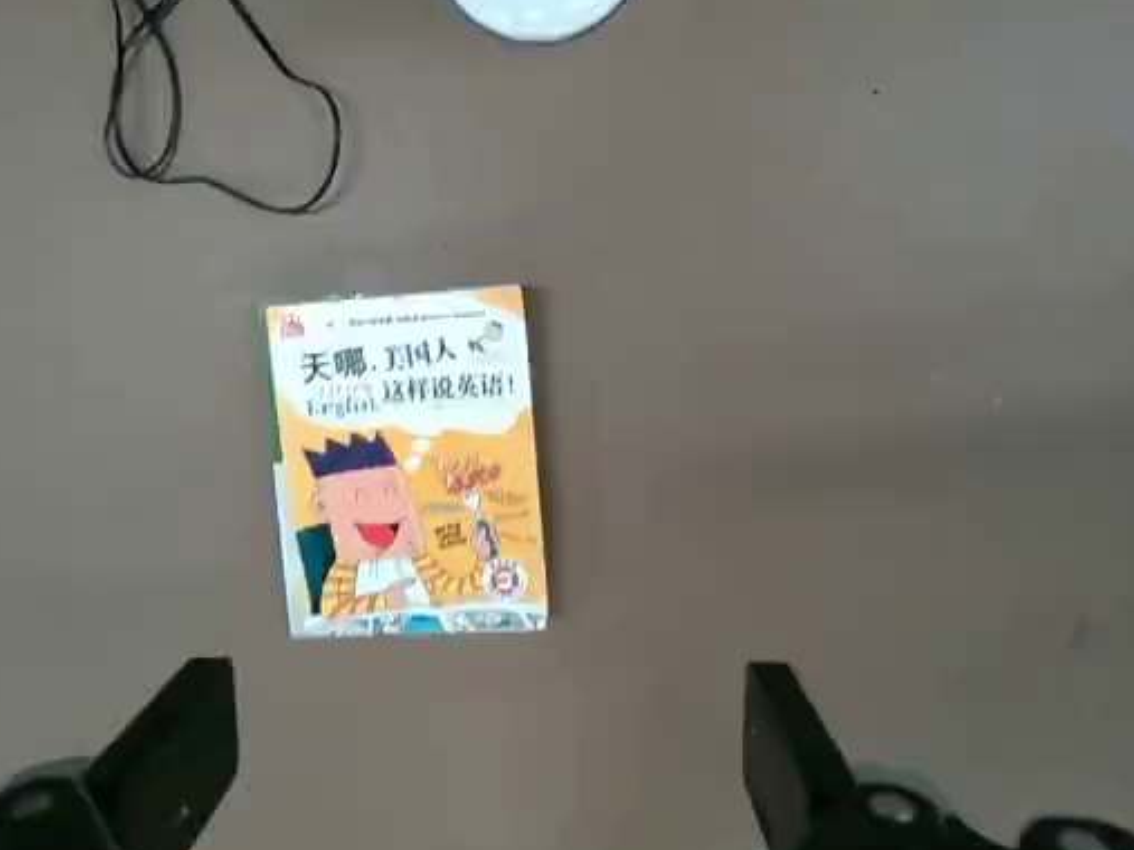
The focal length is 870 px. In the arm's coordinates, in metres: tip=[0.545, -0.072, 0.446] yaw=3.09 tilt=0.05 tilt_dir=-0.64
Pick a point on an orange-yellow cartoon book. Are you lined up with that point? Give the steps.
Orange-yellow cartoon book: pixel (405, 457)
Going straight down, the gripper lands at: (569, 402)
Error right in the image ≈ -0.111 m
Error up in the image ≈ -0.035 m
Image right, in the arm's axes = (cos(yaw), sin(yaw)) = (cos(3.09), sin(3.09)) = (-0.999, 0.052)
Image up, in the arm's axes = (-sin(yaw), cos(yaw)) = (-0.052, -0.999)
Move = error right * image right + error up * image up = -0.111 * (-0.999, 0.052) + (-0.035) * (-0.052, -0.999) = (0.113, 0.029) m
Target = tip + move = (0.545, -0.072) + (0.113, 0.029) = (0.658, -0.043) m
Distance to move = sqrt(0.113^2 + 0.029^2) = 0.117 m
Lined up (within 0.02 m)? 0.117 >= 0.02, so no
